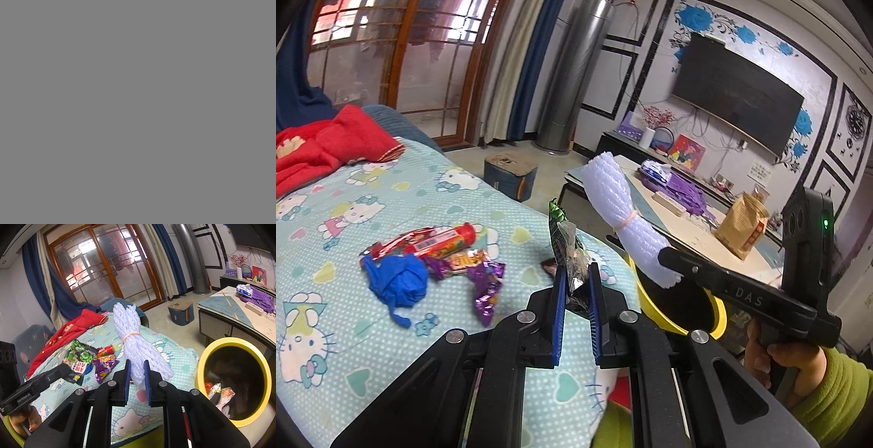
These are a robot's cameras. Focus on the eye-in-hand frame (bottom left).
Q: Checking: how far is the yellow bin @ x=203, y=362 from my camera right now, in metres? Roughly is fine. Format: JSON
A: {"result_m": 0.22}
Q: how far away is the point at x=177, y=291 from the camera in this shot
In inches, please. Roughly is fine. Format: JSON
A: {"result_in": 71}
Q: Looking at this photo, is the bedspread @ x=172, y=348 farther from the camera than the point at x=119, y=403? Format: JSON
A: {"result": true}
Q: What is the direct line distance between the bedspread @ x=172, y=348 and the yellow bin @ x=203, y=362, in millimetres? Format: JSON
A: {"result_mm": 90}
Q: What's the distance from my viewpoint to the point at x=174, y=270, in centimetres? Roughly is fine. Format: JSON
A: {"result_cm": 160}
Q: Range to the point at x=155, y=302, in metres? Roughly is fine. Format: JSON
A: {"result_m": 2.11}
